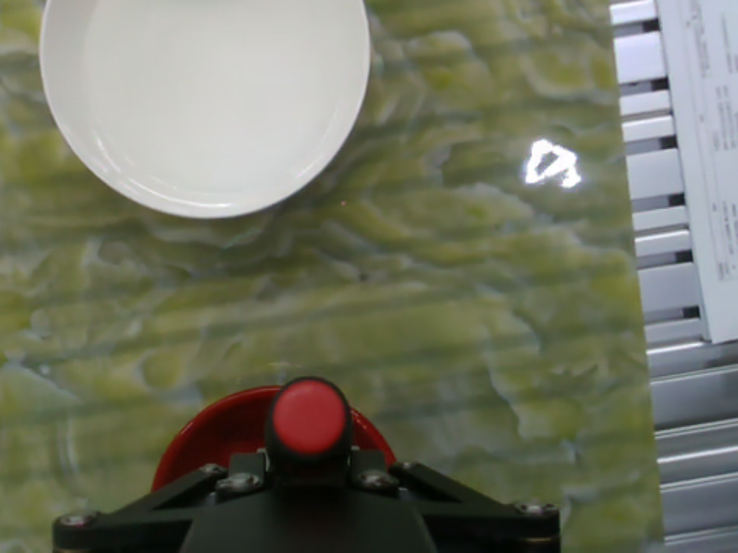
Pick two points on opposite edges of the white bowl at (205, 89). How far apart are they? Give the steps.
Physical size ≈ 17.2 cm
Opposite edges: (51, 109), (359, 109)
Apparent size = 359 − 51 = 308 px
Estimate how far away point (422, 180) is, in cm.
47.7
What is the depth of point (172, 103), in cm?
44.4
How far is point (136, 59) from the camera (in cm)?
43.7
